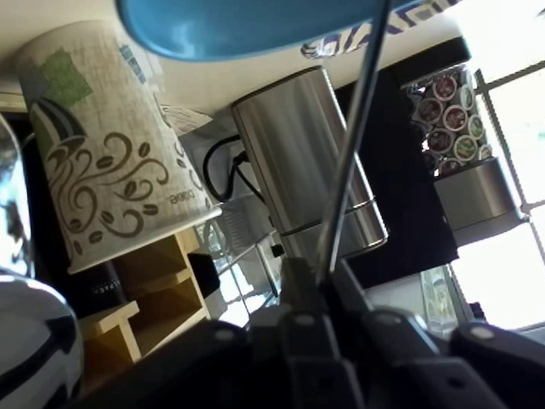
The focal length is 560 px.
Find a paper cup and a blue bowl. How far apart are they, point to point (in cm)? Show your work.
Paper cup: pixel (123, 179), depth ≈ 27.1 cm
Blue bowl: pixel (218, 14), depth ≈ 17.2 cm
Offset across the image ≈ 6.0 cm
Depth offset = 27.1 - 17.2 = 9.9 cm
Total distance = √(offset across the image² + depth offset²) = √(6.0² + 9.9²) = 11.6 cm
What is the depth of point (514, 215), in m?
0.93
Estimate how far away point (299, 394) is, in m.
0.09
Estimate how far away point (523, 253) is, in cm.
385.5
